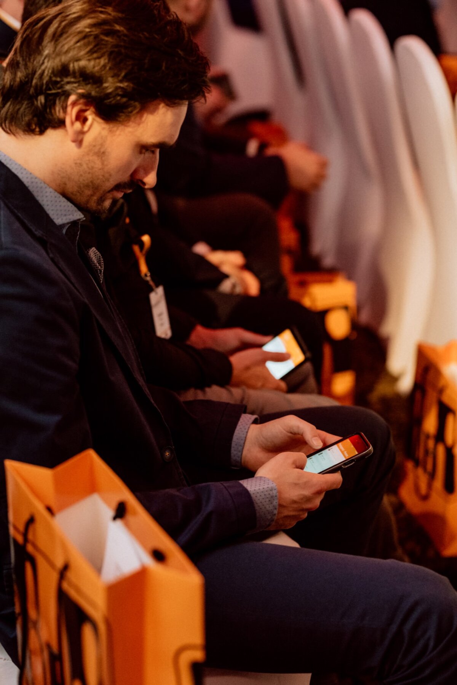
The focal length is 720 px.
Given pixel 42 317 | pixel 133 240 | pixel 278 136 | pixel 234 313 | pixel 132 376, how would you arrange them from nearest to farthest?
pixel 42 317 → pixel 132 376 → pixel 133 240 → pixel 234 313 → pixel 278 136

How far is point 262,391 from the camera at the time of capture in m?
1.62

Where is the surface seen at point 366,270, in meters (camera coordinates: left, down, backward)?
(-0.53, -0.28, -2.79)

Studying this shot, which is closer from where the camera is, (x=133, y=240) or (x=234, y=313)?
(x=133, y=240)

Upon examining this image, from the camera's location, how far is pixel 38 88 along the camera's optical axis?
3.34 ft

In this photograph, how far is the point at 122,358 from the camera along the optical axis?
1.08 metres

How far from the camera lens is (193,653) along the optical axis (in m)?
0.73

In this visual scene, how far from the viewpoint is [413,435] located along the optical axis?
188cm

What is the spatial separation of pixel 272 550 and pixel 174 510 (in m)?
0.17

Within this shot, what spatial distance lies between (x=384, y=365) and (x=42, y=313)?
1872mm

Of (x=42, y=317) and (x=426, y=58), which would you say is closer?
(x=42, y=317)

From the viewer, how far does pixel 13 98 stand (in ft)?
3.43

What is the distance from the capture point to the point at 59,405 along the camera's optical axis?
3.01ft

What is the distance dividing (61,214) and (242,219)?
1532 millimetres

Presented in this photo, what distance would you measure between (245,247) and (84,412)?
1.63 m

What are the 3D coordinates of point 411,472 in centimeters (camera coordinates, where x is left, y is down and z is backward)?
(-47, 34, -187)

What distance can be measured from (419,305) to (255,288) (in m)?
0.55

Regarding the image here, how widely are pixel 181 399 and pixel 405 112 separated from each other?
140cm

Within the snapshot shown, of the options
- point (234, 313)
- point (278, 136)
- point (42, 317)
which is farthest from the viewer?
point (278, 136)

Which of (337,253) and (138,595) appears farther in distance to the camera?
(337,253)

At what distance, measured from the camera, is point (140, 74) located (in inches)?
39.4

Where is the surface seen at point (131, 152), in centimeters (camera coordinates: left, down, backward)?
(14, -28, -105)

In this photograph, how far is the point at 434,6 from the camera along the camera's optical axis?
3.96m
